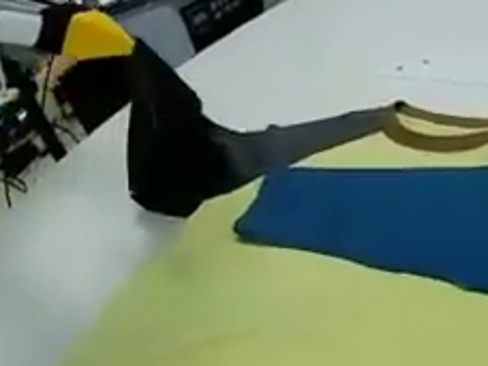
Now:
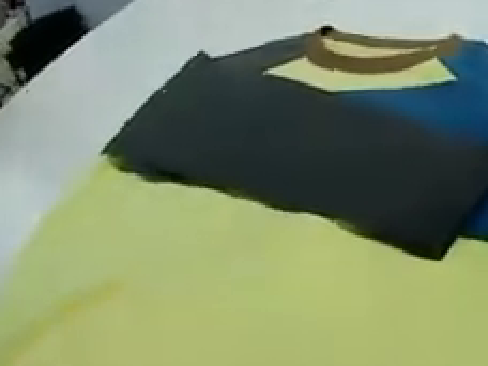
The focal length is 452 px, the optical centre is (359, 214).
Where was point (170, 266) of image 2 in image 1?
[268, 325]
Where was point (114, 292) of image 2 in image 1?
[213, 345]
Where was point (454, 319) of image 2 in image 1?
out of view
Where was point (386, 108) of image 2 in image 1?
[459, 185]
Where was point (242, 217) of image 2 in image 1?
[335, 283]
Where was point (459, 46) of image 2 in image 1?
out of view
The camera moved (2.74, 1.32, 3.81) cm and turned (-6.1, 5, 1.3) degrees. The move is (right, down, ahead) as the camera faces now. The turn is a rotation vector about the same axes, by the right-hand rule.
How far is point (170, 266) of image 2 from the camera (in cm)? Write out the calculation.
In image 1: (268, 325)
Lens distortion: too large to triangulate
Estimated depth ≈ 24.5 cm
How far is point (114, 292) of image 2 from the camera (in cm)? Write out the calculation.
In image 1: (213, 345)
Lens distortion: too large to triangulate
Estimated depth ≈ 23.8 cm
